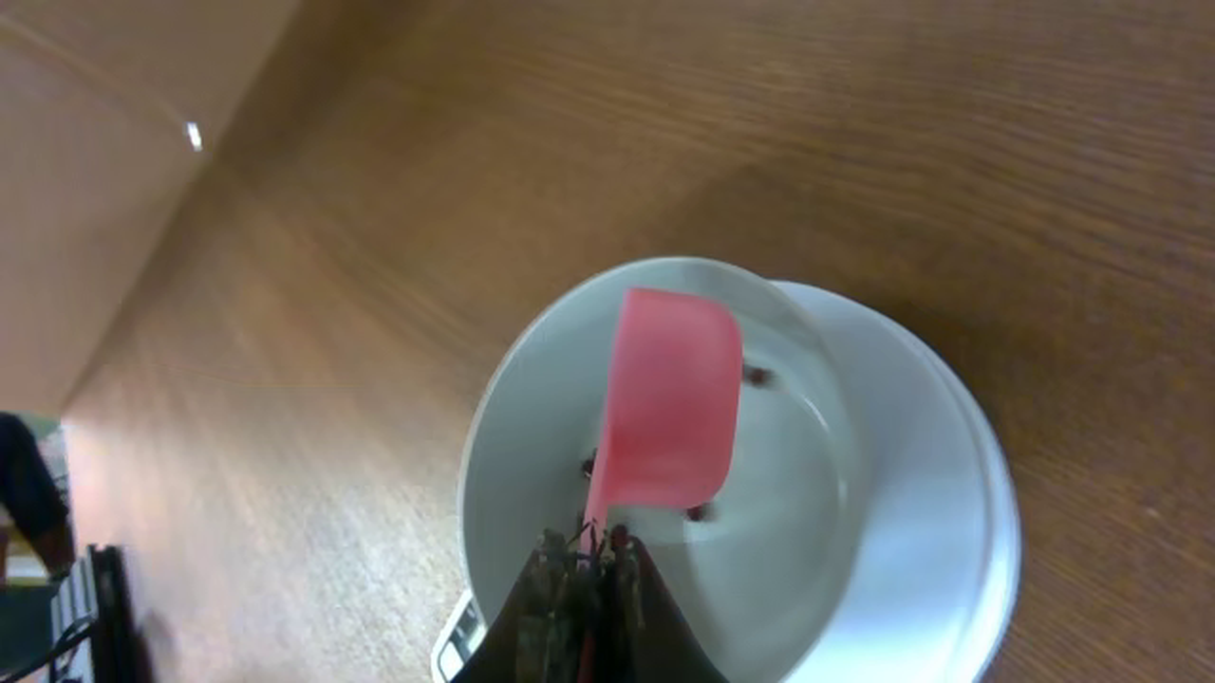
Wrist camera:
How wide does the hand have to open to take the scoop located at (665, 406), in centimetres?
Best guess: 2.4 cm.
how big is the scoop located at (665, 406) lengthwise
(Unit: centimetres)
Estimated 3.9 cm.
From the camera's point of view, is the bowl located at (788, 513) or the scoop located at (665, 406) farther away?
The bowl is the more distant one.
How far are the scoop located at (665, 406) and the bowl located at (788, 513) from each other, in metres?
Around 0.087 m, point to point.
